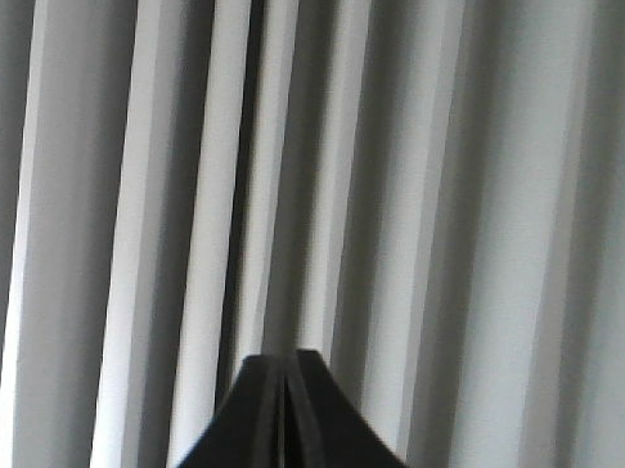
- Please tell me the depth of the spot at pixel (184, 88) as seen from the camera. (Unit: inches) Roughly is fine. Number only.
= 27
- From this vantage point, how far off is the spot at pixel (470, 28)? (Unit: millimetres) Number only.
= 692
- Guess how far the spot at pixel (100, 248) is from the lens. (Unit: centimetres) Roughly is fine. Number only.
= 72
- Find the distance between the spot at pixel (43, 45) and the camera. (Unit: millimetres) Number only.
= 665
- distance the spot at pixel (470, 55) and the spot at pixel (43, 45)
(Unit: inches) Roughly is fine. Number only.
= 18
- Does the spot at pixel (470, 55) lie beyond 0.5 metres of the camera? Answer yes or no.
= Yes
